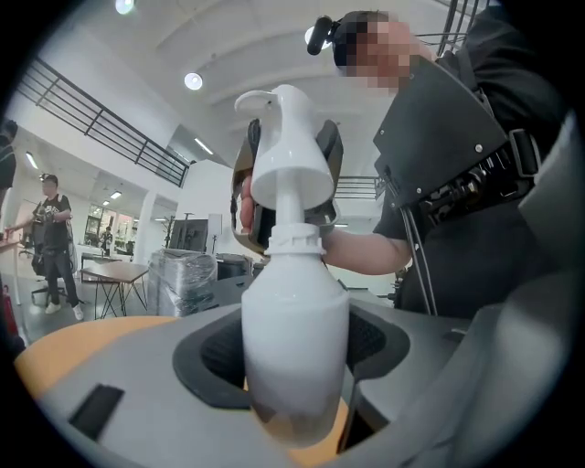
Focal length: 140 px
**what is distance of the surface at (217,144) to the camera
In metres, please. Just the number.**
5.94

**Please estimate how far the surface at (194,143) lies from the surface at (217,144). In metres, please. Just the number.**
1.22

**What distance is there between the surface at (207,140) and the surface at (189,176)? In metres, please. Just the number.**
2.38

